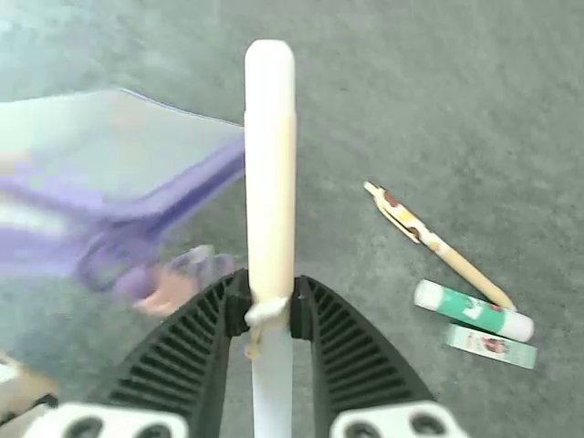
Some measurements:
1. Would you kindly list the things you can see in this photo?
I can see a cream pen with a pattern, a green-and-white tube, a small green-and-white item beside it, a clear and purple pouch-like item, a long pale object in the middle, and a black-and-white gripper.
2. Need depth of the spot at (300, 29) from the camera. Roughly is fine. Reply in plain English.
Relative to the camera, the spot at (300, 29) sits at a depth of 35 centimeters.
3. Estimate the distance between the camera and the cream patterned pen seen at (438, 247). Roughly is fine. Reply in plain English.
Looking through the camera, the cream patterned pen seen at (438, 247) is about 32 centimeters away.
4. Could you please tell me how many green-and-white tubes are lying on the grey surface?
There is one green-and-white tube on the grey surface.
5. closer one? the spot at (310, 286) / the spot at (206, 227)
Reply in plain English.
Measured from the camera, the closer of the spot at (310, 286) and the spot at (206, 227) is the spot at (310, 286).
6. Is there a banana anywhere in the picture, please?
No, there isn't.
